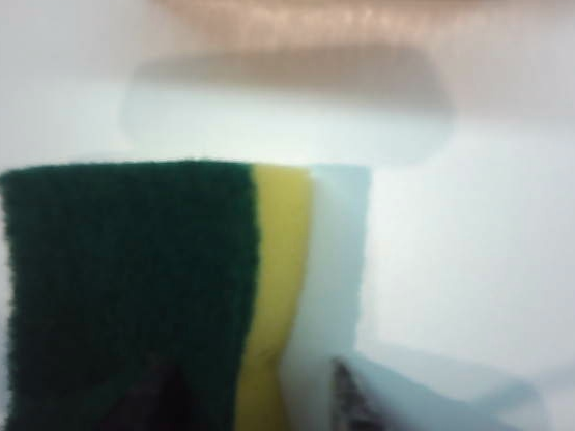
Q1. how far forward along the gripper's pointing direction is the sponge at (x=137, y=287) relative to the finger tips
A1. 0.8cm

Q2. The sponge at (x=137, y=287), relative to the gripper: left side or right side?
A2. Left

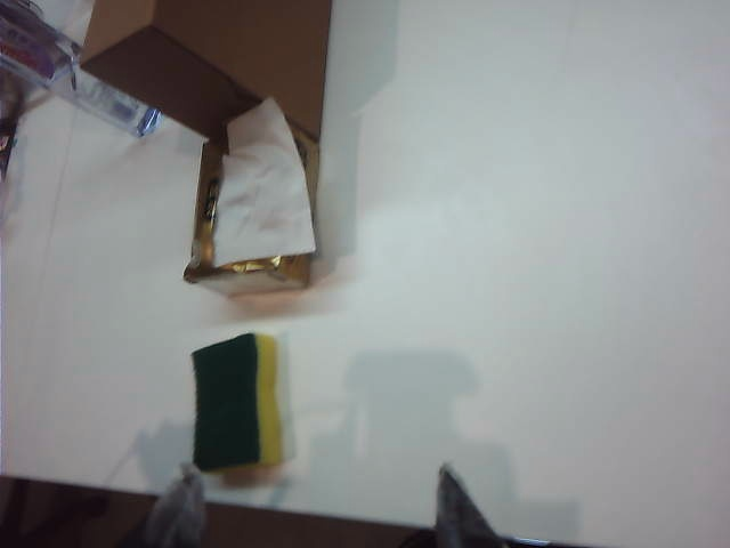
Q3. how far forward along the gripper's pointing direction is the sponge at (x=237, y=400) relative to the finger tips
A3. 23.4cm

Q4. The sponge at (x=237, y=400), relative to the gripper: left side or right side?
A4. Left

